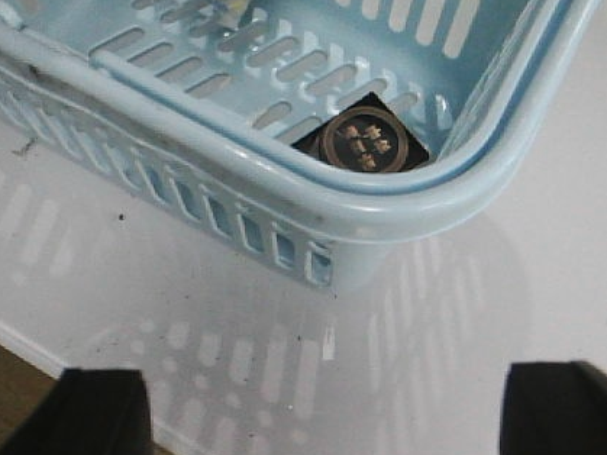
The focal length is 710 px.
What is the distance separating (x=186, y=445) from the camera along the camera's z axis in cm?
37.2

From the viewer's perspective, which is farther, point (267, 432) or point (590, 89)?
point (590, 89)

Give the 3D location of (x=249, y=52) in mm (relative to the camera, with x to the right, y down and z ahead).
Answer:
(-35, -112, 460)

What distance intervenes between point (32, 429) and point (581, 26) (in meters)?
0.23

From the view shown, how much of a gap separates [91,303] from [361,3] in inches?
9.48

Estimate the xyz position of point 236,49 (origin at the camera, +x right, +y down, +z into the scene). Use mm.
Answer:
(-43, -114, 461)

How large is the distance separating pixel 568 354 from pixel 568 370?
318 mm

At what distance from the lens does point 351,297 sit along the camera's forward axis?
15.99 inches

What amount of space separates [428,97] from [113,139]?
0.691 ft

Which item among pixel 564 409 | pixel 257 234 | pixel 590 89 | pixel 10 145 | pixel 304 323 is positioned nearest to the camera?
pixel 564 409

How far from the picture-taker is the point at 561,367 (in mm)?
106

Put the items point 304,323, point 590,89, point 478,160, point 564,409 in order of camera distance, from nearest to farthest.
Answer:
1. point 564,409
2. point 478,160
3. point 304,323
4. point 590,89

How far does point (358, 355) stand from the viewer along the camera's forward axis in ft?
1.29

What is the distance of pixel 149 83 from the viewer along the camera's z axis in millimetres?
238

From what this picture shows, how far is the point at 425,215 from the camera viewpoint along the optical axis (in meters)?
0.22

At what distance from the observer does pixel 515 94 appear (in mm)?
241

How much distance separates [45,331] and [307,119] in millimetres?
195

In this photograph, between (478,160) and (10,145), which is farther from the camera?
(10,145)

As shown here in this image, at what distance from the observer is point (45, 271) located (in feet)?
1.32

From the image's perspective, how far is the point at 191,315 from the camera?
0.40 metres

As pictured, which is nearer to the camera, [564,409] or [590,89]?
[564,409]

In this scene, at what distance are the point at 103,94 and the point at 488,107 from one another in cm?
12.8

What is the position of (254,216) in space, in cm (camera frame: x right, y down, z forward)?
(-2.2, -0.5, 32.2)
